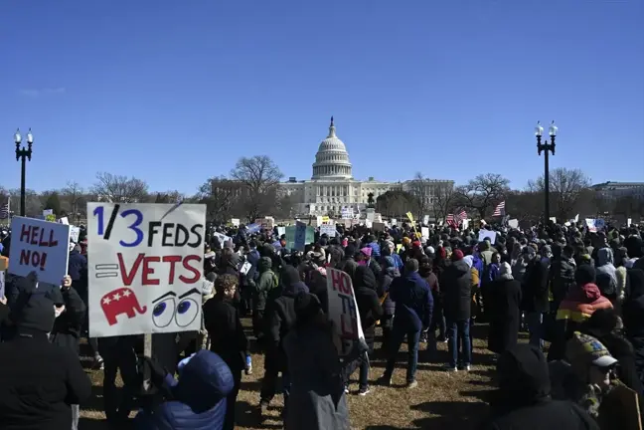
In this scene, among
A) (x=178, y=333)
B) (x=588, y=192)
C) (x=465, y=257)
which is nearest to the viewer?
(x=178, y=333)

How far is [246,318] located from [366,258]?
3.57 metres

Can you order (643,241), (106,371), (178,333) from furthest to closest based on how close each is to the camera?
(643,241), (178,333), (106,371)

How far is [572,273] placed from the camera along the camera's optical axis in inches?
334

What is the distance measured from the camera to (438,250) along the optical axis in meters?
10.9

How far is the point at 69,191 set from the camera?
2948 inches

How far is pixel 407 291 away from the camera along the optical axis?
701cm

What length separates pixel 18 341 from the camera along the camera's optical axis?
3.10 meters

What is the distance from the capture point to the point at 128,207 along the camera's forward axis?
157 inches

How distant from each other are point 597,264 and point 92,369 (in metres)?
8.80

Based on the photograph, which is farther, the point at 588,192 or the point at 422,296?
the point at 588,192

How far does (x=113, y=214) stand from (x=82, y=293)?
14.2 ft

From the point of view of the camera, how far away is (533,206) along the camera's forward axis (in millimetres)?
55938

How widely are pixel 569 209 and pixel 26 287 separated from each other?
5039 centimetres

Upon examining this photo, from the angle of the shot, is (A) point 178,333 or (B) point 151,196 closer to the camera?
(A) point 178,333

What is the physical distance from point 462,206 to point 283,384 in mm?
51301

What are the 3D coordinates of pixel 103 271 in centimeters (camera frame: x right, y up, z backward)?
(-156, -40, -387)

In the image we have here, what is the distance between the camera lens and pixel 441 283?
326 inches

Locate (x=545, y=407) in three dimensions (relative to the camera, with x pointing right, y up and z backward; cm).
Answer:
(97, -84, -235)

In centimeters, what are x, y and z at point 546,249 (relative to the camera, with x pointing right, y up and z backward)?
(473, -72, -1139)

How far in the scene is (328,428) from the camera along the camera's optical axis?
12.4 feet

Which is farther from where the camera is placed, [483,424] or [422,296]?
[422,296]

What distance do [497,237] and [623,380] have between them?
14349 millimetres
